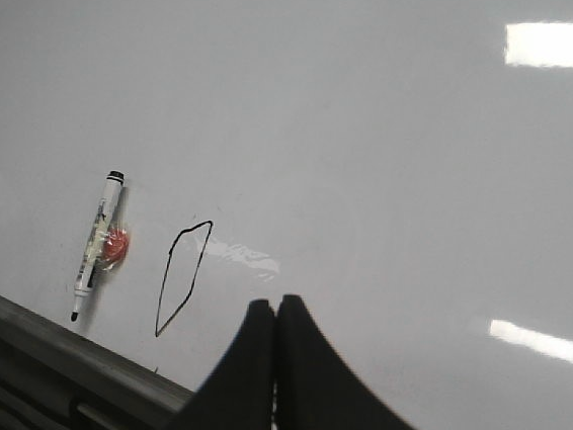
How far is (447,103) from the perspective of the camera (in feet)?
1.152

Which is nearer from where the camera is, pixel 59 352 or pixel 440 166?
pixel 440 166

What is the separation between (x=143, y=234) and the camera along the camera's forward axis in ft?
1.486

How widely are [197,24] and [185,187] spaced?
17.6 cm

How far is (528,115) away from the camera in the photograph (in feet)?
1.062

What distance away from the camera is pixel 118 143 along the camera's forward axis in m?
0.503

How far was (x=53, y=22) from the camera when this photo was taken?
623 millimetres

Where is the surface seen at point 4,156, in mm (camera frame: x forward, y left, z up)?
(592, 338, 70)

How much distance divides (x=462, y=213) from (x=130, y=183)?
0.308 meters

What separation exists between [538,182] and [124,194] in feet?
1.165

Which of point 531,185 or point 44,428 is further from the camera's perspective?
point 44,428

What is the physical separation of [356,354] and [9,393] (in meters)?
0.504

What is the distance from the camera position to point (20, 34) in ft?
2.138

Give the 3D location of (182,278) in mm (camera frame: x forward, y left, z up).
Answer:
(418, 87, -54)

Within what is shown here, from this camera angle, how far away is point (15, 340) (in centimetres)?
51.2

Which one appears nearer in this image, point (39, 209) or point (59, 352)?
point (59, 352)

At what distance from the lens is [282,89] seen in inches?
16.68

